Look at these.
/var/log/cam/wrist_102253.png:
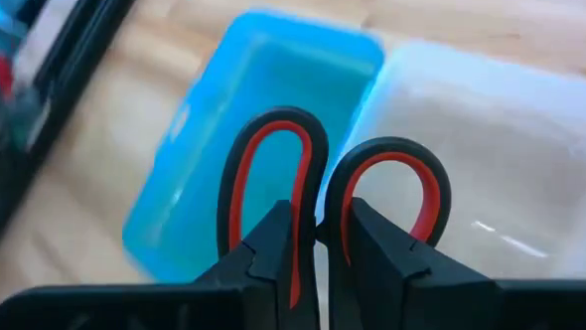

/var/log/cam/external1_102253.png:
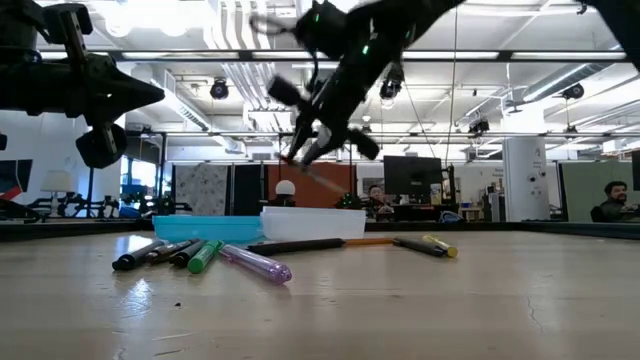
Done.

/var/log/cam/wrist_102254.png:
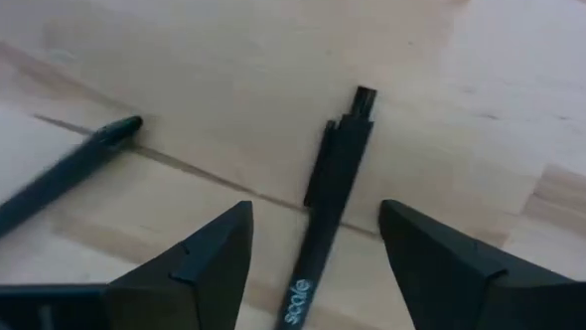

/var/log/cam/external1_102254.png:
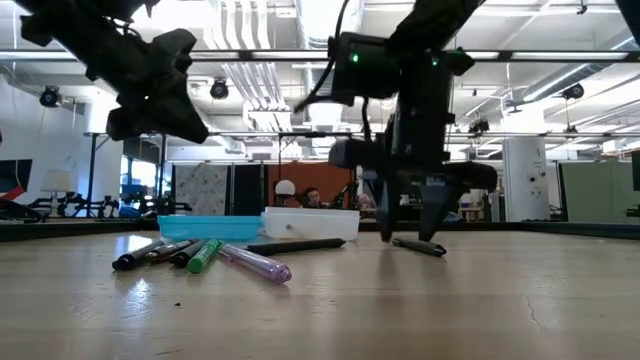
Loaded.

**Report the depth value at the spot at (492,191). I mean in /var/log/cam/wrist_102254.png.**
That's 0.103 meters.

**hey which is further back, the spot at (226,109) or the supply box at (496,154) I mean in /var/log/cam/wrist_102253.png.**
My answer is the spot at (226,109).

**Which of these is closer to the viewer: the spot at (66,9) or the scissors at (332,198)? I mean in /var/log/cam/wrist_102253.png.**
Looks like the scissors at (332,198).

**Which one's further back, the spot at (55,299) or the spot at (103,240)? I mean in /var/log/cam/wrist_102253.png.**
The spot at (103,240) is further away.

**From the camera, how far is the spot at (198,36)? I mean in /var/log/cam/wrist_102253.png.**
Looks like 0.320 meters.

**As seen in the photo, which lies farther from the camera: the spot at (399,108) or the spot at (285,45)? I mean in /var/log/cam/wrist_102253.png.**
The spot at (285,45) lies farther out.

